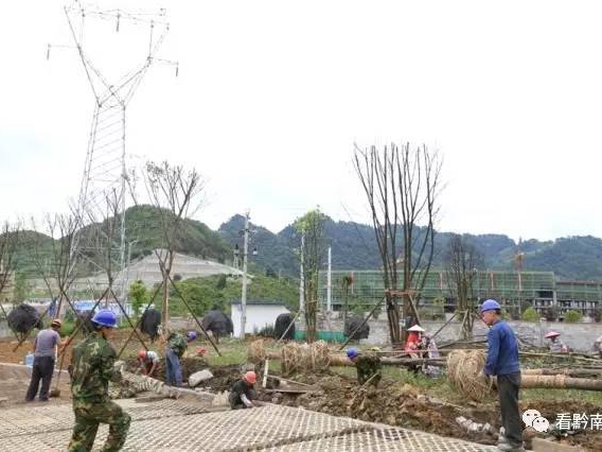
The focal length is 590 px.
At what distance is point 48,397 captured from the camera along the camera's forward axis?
1034 cm

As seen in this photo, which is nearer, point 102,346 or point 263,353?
point 102,346

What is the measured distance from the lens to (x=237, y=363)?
41.9 ft

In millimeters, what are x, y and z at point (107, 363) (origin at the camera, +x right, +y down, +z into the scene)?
(-1815, 1288, 5512)

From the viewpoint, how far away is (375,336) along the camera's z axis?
80.1ft

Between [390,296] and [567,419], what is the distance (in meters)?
5.84

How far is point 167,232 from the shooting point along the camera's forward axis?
15263 millimetres

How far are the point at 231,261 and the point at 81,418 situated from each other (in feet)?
198

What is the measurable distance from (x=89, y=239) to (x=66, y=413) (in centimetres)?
1640

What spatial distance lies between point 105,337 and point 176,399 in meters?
4.71

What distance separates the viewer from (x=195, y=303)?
36564mm

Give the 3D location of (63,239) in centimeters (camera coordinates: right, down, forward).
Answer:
(-862, 48, 2125)

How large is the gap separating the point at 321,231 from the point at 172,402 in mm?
15038

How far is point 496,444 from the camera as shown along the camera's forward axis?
20.2 feet

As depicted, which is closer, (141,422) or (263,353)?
(141,422)

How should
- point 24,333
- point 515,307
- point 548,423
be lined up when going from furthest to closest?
point 515,307
point 24,333
point 548,423

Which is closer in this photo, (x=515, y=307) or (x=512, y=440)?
(x=512, y=440)

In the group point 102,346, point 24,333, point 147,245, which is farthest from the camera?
point 147,245

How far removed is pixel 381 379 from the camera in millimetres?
9856

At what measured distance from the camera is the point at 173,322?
93.0 ft

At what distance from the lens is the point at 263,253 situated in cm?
7061

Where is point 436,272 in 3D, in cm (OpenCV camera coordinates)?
(917, 313, 4035)

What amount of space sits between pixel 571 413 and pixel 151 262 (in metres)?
49.2
